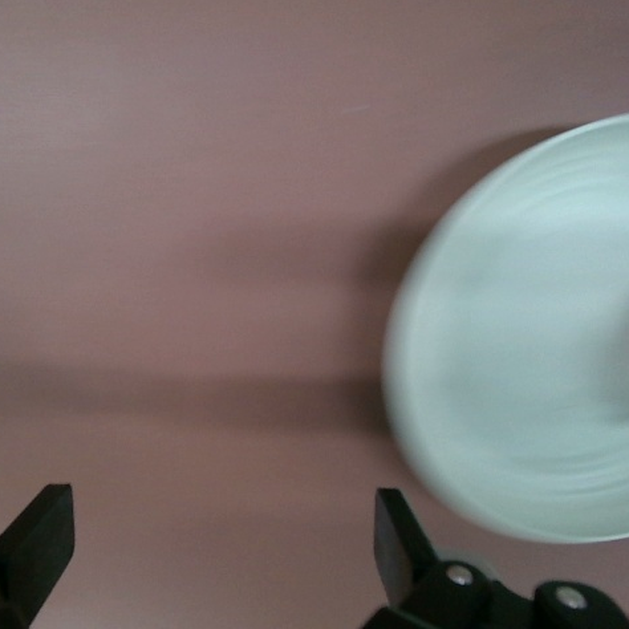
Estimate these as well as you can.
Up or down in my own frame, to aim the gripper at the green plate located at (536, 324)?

up

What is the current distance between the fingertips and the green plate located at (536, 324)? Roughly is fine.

20 cm

